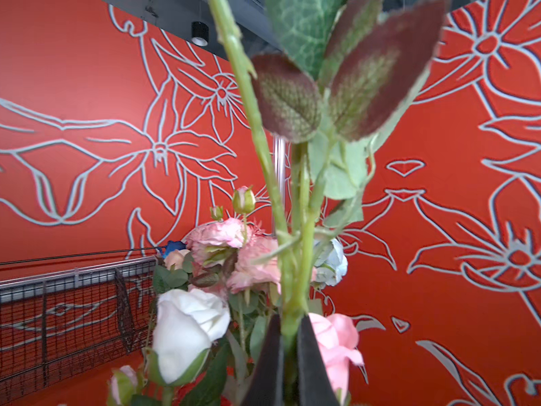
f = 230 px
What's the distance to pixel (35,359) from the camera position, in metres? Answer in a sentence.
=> Pixel (35,359) is at a depth of 0.483m.
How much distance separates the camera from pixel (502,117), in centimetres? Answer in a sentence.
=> From the lens, pixel (502,117) is about 39.5cm away.
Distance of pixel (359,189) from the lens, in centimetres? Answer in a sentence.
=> Pixel (359,189) appears at a camera distance of 9.4cm.
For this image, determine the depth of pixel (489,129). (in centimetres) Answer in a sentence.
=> Pixel (489,129) appears at a camera distance of 41.0cm.
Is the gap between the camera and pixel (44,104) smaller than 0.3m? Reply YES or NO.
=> NO
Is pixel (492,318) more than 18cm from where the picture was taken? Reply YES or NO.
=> YES
